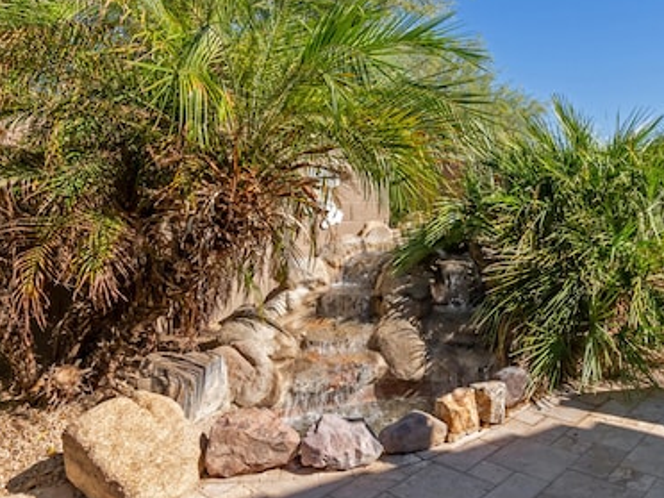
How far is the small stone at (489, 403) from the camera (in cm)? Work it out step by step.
Opposite edges: (488, 380), (488, 426)
Actual span ≈ 28.1 cm
Span in pixels = 426 − 380 = 46 px
Focal length ≈ 510 px
Depth = focal length × actual span / span in pixels = 510 × 28.1 / 46 = 311.5 cm
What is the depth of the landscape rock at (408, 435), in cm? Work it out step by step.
Opposite edges: (382, 449), (446, 424)
Actual span ≈ 38.0 cm
Span in pixels = √((446 − 382)² + (449 − 424)²) = 69 px
Depth = focal length × actual span / span in pixels = 510 × 38.0 / 69 = 280.9 cm
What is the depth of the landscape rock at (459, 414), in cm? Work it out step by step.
Opposite edges: (449, 392), (468, 436)
Actual span ≈ 28.5 cm
Span in pixels = √((468 − 449)² + (436 − 392)²) = 48 px
Depth = focal length × actual span / span in pixels = 510 × 28.5 / 48 = 302.8 cm
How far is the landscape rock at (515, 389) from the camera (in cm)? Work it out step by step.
Opposite edges: (507, 366), (522, 402)
Actual span ≈ 26.6 cm
Span in pixels = √((522 − 507)² + (402 − 366)²) = 39 px
Depth = focal length × actual span / span in pixels = 510 × 26.6 / 39 = 347.8 cm
